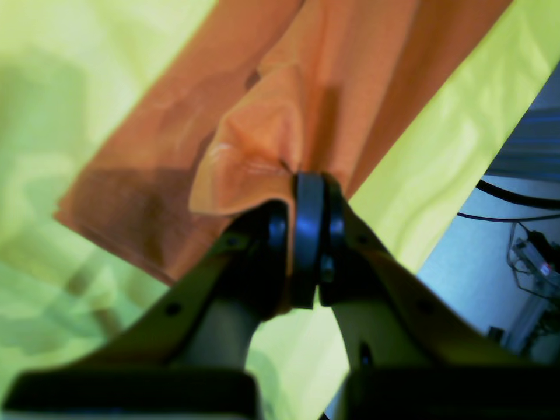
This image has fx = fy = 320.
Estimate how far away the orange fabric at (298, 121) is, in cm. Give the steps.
Physical size ≈ 12.4 cm
Edges: (195, 36), (366, 177)
Size in pixels = √((366 − 195)² + (177 − 36)²) = 222 px
Distance from the camera = focal length × physical size / size in pixels = 320 × 12.4 / 222 = 17.9 cm
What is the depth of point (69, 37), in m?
0.14
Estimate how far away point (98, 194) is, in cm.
15.4
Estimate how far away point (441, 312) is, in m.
0.06
